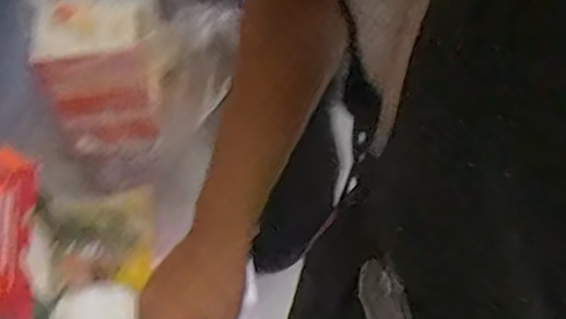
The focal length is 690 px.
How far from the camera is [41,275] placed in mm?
659

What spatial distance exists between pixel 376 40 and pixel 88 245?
500 mm

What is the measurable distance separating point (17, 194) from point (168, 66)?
0.21 m

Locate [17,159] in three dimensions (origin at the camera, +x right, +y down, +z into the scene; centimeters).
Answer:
(-25.8, 0.0, 64.0)

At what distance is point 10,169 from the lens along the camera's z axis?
0.63m

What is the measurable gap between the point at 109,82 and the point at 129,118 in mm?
55

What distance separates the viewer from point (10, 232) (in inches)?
23.24

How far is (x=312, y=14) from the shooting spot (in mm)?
493

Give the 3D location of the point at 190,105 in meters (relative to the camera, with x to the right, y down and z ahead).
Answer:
(-0.106, -0.060, 0.767)

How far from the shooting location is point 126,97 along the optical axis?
728mm

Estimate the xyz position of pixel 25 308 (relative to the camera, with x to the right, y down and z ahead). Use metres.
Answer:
(-0.223, 0.128, 0.564)

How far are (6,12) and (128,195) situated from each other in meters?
0.38

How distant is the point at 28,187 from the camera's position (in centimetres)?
63.1

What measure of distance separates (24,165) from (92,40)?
15.1 centimetres

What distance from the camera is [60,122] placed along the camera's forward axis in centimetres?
72.3

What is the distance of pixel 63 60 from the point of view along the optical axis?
687 mm

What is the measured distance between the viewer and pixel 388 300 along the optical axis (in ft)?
1.33
